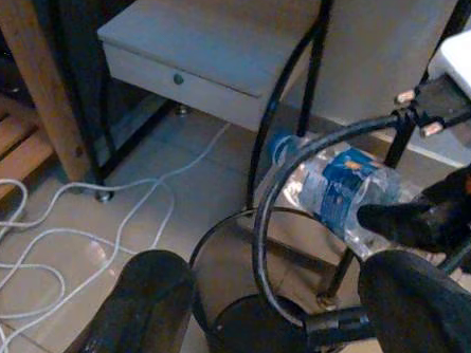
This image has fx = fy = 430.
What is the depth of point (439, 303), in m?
0.07
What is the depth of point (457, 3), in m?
0.43
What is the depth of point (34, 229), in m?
0.89
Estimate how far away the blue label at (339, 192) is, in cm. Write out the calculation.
True span ≈ 5.3 cm
Opposite edges: (324, 223), (359, 151)
Apparent span = sqrt((359 - 324)^2 + (223 - 151)^2) = 80 px
Distance = focal length * true span / apparent span = 430 * 5.3 / 80 = 28.5 cm
